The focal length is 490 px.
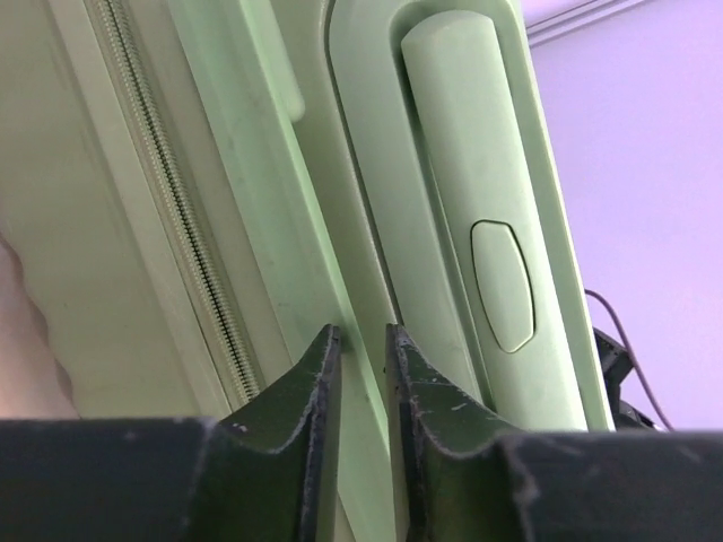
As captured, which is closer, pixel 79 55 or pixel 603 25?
pixel 79 55

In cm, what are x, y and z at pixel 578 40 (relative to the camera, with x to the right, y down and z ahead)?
(37.3, -39.6, 82.6)

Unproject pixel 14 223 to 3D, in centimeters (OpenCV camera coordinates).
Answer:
(-15.4, -2.1, 21.5)

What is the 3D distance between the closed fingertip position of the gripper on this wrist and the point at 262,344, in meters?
0.036

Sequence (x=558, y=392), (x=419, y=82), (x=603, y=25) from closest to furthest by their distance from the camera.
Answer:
(x=419, y=82) < (x=558, y=392) < (x=603, y=25)

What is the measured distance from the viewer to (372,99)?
139 mm

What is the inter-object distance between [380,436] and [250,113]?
10.2cm

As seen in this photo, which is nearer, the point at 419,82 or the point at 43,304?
the point at 419,82

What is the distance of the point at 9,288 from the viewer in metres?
0.243

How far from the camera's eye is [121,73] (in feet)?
0.487

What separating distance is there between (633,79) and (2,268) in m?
0.908

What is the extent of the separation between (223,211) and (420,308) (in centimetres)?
6.8

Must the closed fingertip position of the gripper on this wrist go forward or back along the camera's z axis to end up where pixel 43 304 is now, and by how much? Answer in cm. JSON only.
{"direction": "forward", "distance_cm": 7.5}

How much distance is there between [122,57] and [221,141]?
0.045 metres

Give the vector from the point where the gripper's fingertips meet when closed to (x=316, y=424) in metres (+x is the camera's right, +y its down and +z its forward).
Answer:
(-0.008, 0.004, -0.074)

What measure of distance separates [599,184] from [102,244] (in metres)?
0.861

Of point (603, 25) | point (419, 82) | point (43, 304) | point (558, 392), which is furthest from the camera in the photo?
point (603, 25)

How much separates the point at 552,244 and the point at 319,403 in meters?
0.094

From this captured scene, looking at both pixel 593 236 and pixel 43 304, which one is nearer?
pixel 43 304

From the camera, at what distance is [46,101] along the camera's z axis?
17.8 centimetres

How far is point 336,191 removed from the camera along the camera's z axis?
14.7 centimetres

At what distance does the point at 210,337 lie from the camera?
16.7 cm

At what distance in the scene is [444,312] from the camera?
14.9cm

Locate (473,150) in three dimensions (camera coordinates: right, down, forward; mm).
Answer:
(31, -33, 134)

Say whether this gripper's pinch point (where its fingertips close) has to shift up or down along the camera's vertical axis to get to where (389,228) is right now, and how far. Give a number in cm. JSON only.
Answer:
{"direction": "up", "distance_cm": 3.2}

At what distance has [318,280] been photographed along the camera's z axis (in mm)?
140

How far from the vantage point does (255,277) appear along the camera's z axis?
0.154 meters
